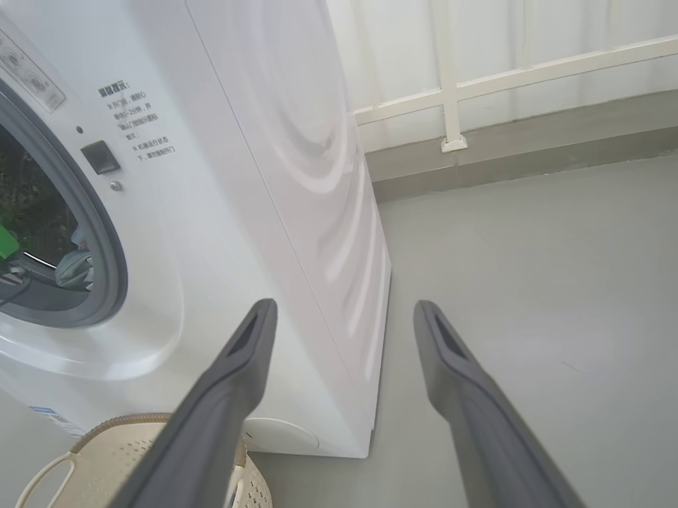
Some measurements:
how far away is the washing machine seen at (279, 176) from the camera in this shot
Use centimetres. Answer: approximately 31.7 centimetres
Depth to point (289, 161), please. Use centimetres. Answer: approximately 34.3 centimetres
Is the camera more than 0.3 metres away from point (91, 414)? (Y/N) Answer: Y
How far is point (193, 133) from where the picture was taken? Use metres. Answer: approximately 0.220 metres
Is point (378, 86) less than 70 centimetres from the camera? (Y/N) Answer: N
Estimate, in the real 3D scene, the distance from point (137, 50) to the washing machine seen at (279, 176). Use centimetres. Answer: approximately 14.1 centimetres
